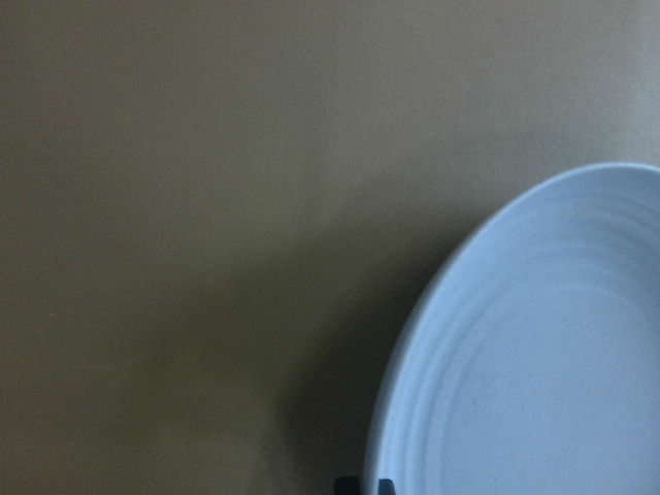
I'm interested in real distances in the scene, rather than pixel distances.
Query: How far is the point at <435, 243> located from the point at <9, 470>? Tell me briefly.
Result: About 164 millimetres, straight-line.
Query: The point at <450, 89> — depth? Answer in a sentence.
Result: It's roughly 191 millimetres from the lens.
Query: What's the camera depth reading for the point at <435, 243>? Tell me briefly.
Result: Estimated at 189 millimetres.
Query: camera distance: the point at <136, 220> less than the point at <474, 410>?
Result: yes
Query: Let me check the distance from the point at <417, 229> to the point at <450, 89>. Answer in a sentence.
Result: The distance is about 58 millimetres.
